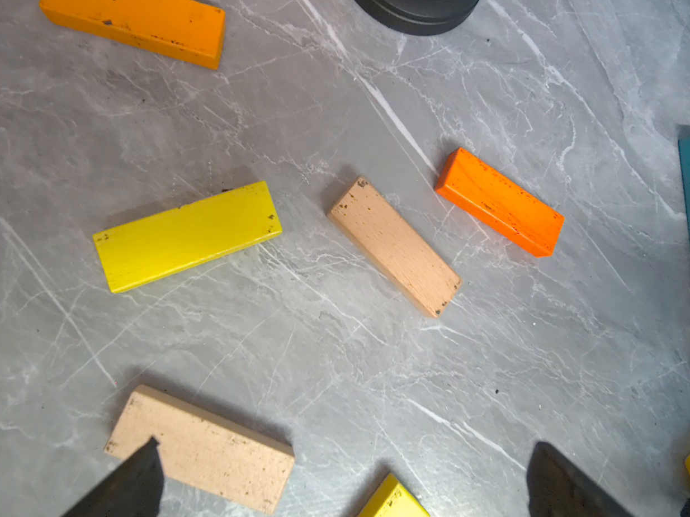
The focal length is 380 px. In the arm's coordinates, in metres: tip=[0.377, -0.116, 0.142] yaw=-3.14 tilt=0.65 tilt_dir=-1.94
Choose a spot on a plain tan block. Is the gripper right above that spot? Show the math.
Plain tan block: pixel (216, 456)
Going straight down, the gripper lands at: (290, 375)
Gap right in the picture ≈ -0.038 m
Gap up in the picture ≈ -0.034 m
Picture right, in the arm's axes = (cos(yaw), sin(yaw)) = (cos(-3.14), sin(-3.14)) = (-1.000, -0.002)
Picture up, in the arm's axes = (-sin(yaw), cos(yaw)) = (0.002, -1.000)
Move = gap right × picture right + gap up × picture up = -0.038 × (-1.000, -0.002) + (-0.034) × (0.002, -1.000) = (0.038, 0.034) m
Target = tip + move = (0.377, -0.116) + (0.038, 0.034) = (0.415, -0.082) m
Length of the move = √(0.038² + 0.034²) = 0.051 m
Lined up (within 0.02 m)? 0.051 ≥ 0.02, so no
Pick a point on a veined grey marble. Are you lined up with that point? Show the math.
Veined grey marble: pixel (11, 133)
Going straight down, the gripper lands at: (290, 375)
Gap right in the picture ≈ -0.146 m
Gap up in the picture ≈ 0.119 m
Picture right, in the arm's axes = (cos(yaw), sin(yaw)) = (cos(-3.14), sin(-3.14)) = (-1.000, -0.002)
Picture up, in the arm's axes = (-sin(yaw), cos(yaw)) = (0.002, -1.000)
Move = gap right × picture right + gap up × picture up = -0.146 × (-1.000, -0.002) + 0.119 × (0.002, -1.000) = (0.146, -0.119) m
Target = tip + move = (0.377, -0.116) + (0.146, -0.119) = (0.523, -0.235) m
Length of the move = √(0.146² + (-0.119)²) = 0.188 m
Lined up (within 0.02 m)? 0.188 ≥ 0.02, so no
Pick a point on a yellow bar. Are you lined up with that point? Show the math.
Yellow bar: pixel (168, 242)
Going straight down, the gripper lands at: (290, 375)
Gap right in the picture ≈ -0.066 m
Gap up in the picture ≈ 0.067 m
Picture right, in the arm's axes = (cos(yaw), sin(yaw)) = (cos(-3.14), sin(-3.14)) = (-1.000, -0.002)
Picture up, in the arm's axes = (-sin(yaw), cos(yaw)) = (0.002, -1.000)
Move = gap right × picture right + gap up × picture up = -0.066 × (-1.000, -0.002) + 0.067 × (0.002, -1.000) = (0.066, -0.067) m
Target = tip + move = (0.377, -0.116) + (0.066, -0.067) = (0.443, -0.183) m
Length of the move = √(0.066² + (-0.067)²) = 0.094 m
Lined up (within 0.02 m)? 0.094 ≥ 0.02, so no
